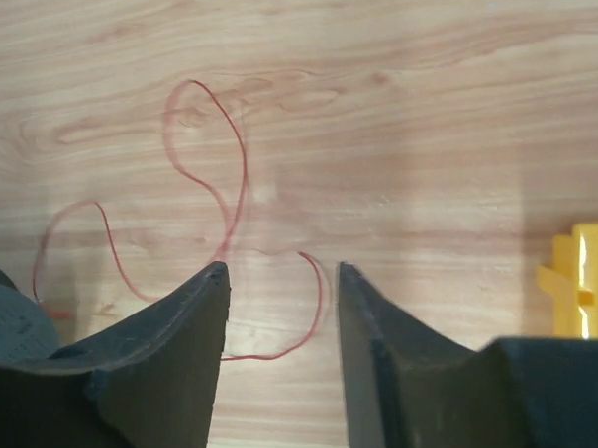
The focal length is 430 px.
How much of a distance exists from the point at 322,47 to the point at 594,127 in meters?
0.186

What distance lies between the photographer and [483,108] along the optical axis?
11.02 inches

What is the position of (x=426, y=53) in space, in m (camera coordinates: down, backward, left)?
(-0.116, -0.289, -0.087)

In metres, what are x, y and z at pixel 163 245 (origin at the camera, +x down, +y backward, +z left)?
(0.018, -0.348, 0.111)

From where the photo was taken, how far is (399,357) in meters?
0.067

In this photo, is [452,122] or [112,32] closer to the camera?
[452,122]

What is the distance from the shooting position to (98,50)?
362 millimetres

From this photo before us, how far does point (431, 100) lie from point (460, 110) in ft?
0.068

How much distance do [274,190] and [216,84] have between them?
9.7 centimetres

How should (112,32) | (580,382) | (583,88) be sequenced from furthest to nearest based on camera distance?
(112,32) → (583,88) → (580,382)

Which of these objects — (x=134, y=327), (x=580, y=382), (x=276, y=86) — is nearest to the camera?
(x=580, y=382)

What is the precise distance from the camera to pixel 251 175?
12.82 inches

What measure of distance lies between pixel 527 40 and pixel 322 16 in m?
0.139

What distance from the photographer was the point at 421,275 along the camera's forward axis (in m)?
0.293

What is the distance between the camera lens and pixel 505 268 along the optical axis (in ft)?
0.914

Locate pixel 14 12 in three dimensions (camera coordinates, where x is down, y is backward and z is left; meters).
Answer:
(-0.197, -0.386, 0.264)

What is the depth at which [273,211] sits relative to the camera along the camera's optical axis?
1.055 ft

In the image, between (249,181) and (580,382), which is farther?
(249,181)

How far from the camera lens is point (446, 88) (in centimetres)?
28.6

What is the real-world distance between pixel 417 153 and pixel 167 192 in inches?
7.77

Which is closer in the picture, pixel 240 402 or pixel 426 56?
pixel 426 56

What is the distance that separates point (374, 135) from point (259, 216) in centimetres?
10.3

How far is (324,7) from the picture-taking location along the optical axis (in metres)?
0.307
